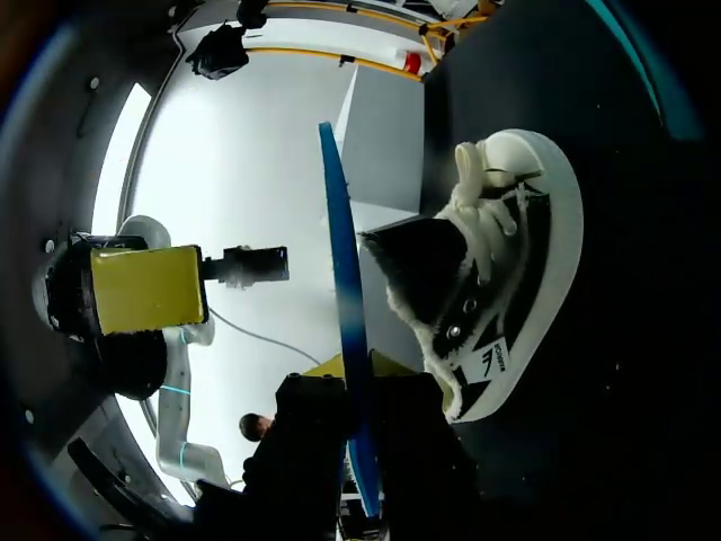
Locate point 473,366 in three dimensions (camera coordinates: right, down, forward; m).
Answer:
(0.076, 0.067, 0.137)

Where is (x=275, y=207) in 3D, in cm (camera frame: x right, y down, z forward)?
(-57.3, -39.8, 151.1)

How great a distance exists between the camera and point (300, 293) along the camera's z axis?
1624 mm

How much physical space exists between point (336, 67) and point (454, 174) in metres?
1.831

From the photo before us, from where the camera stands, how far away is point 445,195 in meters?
0.303

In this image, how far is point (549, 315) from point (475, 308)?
65mm

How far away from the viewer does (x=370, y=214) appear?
43.9cm

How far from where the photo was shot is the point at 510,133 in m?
0.123

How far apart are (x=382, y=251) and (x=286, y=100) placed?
181.9 cm

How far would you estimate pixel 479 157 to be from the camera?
12.7cm

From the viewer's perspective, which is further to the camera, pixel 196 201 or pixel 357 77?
pixel 196 201

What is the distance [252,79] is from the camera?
1.287m

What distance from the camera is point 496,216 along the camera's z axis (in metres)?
0.123

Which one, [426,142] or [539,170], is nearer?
[539,170]

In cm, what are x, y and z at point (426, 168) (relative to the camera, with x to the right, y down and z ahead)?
(11.1, -16.4, 36.3)

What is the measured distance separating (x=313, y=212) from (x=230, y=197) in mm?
615

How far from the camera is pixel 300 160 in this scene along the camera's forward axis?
148.5 cm

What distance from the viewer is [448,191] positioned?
29.6 cm

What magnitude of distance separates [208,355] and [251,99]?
6.372 ft

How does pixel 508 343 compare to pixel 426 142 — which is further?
pixel 426 142

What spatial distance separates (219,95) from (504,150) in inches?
82.54

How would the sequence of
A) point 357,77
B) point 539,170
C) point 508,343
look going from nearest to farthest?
point 539,170
point 508,343
point 357,77

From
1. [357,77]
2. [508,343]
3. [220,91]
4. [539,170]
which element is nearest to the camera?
[539,170]
